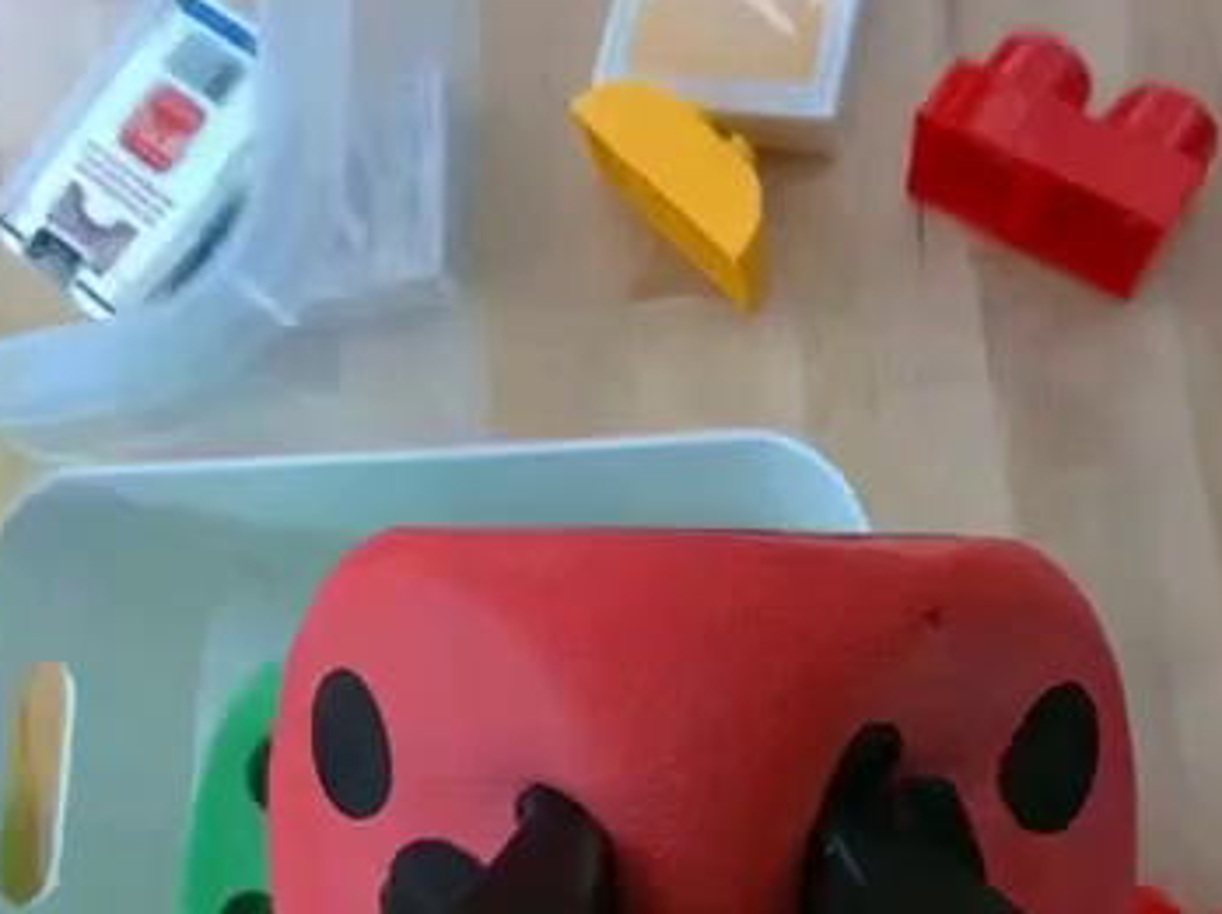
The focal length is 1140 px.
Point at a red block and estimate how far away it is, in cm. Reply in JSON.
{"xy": [1073, 183], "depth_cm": 25.2}
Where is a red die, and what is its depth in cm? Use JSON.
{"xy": [646, 670], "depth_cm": 9.4}
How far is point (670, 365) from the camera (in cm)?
30.3
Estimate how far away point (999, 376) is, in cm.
28.0
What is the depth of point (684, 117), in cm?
28.0
